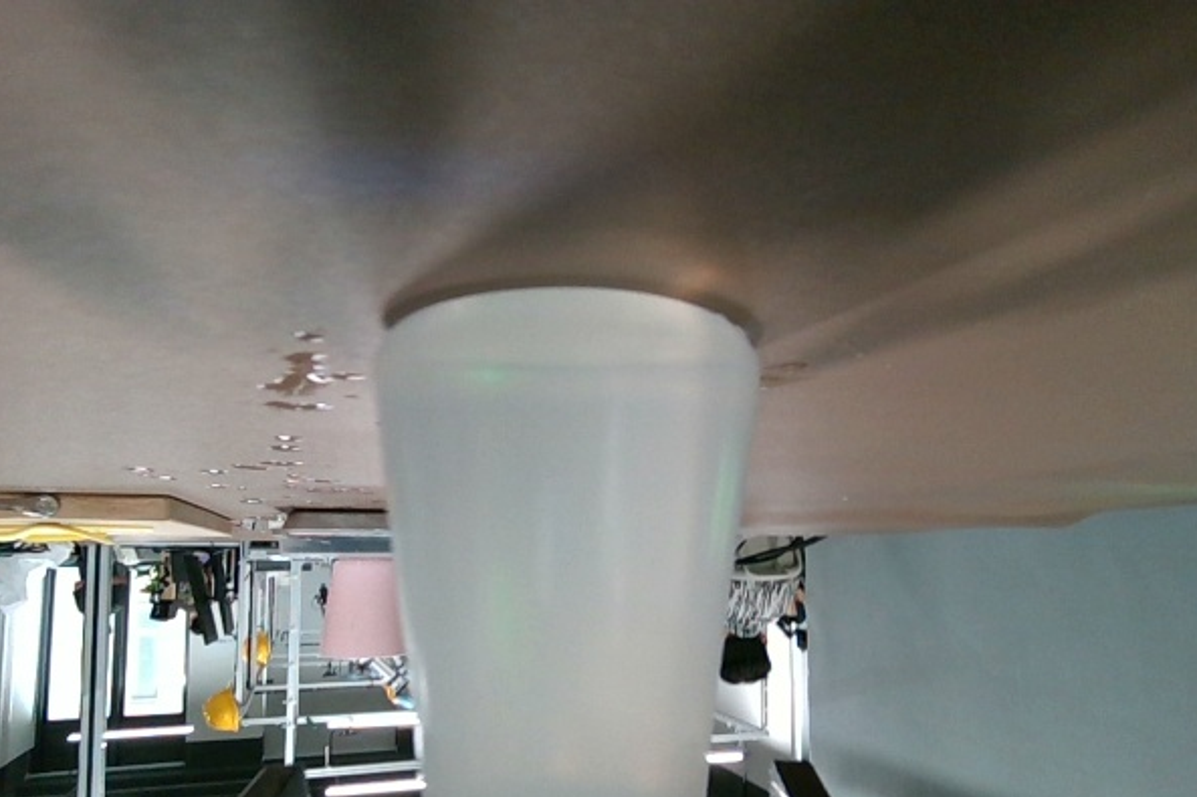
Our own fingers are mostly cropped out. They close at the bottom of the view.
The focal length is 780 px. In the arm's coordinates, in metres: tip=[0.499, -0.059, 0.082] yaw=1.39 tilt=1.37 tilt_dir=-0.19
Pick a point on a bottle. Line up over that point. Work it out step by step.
Bottle: at (560, 608)
Spot straight below the gripper: (549, 368)
Offset right in the image ~ 0.004 m
Offset up in the image ~ 0.042 m, after correcting for the viewing angle (in raw pixels, the point is below the landing spot)
Image right, in the arm's axes = (cos(yaw), sin(yaw)) = (cos(1.39), sin(1.39)) = (0.180, 0.984)
Image up, in the arm's axes = (-sin(yaw), cos(yaw)) = (-0.984, 0.180)
Move = offset right * image right + offset up * image up = 0.004 * (0.180, 0.984) + 0.042 * (-0.984, 0.180) = (-0.041, 0.011) m
New position = tip + move = (0.499, -0.059) + (-0.041, 0.011) = (0.458, -0.048) m
Distance to move = sqrt((-0.041)**2 + 0.011**2) = 0.042 m
Lined up before moving (within 0.02 m)? 0.042 >= 0.02, so no
